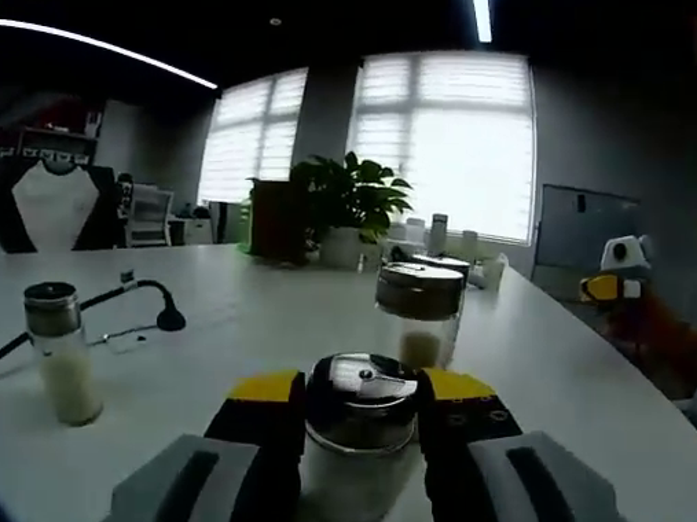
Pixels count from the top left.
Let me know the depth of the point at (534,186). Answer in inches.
77.7
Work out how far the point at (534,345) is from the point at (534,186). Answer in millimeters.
2170
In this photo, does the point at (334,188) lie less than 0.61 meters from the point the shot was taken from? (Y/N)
N.
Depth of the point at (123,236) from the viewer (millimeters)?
1999
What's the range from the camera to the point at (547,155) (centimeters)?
187.8
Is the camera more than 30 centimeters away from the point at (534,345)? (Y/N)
Y.
